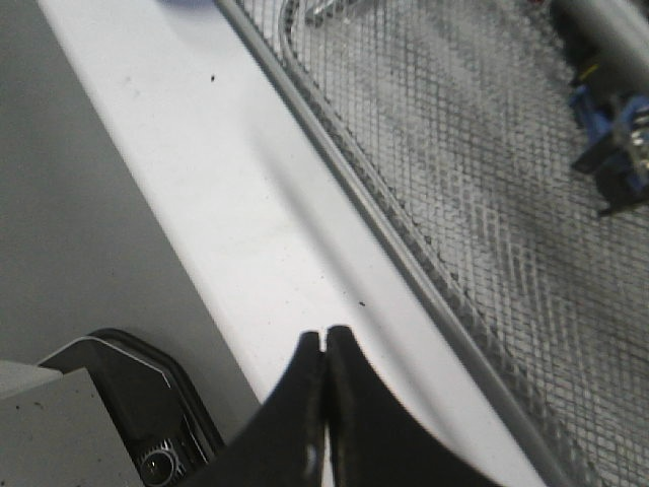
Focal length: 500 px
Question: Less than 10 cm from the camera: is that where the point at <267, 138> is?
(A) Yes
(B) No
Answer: (B)

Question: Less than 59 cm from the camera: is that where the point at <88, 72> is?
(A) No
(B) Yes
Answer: (B)

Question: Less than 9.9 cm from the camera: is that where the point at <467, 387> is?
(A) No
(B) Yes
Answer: (A)

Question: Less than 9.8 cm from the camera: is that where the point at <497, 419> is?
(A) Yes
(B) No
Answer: (B)

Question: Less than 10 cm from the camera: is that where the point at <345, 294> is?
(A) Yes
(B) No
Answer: (B)

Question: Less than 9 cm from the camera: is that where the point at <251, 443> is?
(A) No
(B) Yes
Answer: (B)

